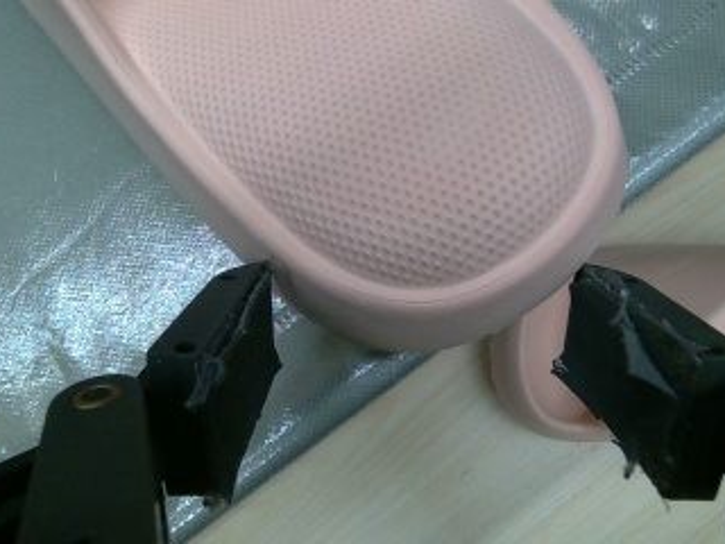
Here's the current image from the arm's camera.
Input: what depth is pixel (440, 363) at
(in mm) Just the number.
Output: 300
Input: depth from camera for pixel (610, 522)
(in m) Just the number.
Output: 0.276
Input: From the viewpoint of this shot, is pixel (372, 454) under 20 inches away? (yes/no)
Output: yes
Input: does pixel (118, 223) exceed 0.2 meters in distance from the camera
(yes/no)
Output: yes
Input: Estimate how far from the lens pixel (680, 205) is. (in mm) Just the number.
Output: 305
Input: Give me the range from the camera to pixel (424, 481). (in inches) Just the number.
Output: 11.4
